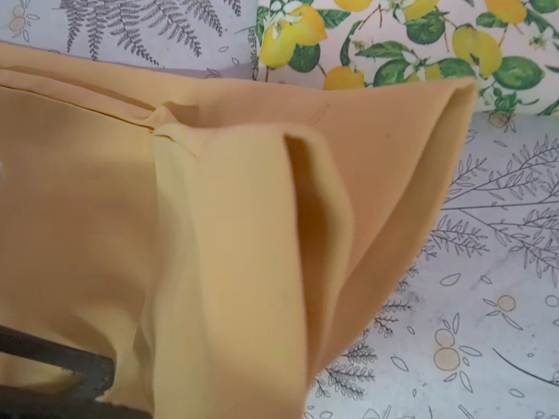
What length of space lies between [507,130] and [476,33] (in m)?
0.057

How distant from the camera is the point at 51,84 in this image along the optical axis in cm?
25.2

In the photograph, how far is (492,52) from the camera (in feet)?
0.721

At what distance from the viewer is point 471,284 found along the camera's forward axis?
22.6cm

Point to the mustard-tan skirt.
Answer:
(60, 194)

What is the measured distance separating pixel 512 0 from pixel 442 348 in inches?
7.34

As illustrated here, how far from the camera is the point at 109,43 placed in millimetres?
264

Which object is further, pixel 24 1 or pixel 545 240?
pixel 24 1

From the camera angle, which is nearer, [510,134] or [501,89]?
[501,89]

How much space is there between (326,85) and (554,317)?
0.169 meters

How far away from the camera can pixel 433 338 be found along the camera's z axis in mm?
222

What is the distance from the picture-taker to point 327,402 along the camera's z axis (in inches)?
8.60

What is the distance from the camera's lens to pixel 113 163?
0.797ft

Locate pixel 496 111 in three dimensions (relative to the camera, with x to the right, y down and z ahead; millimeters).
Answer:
(120, -52, 229)

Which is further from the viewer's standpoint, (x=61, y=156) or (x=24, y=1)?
(x=24, y=1)

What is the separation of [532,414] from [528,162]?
0.417ft

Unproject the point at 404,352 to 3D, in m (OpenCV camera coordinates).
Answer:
(0.067, 0.073, 0.221)

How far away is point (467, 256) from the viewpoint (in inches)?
9.02
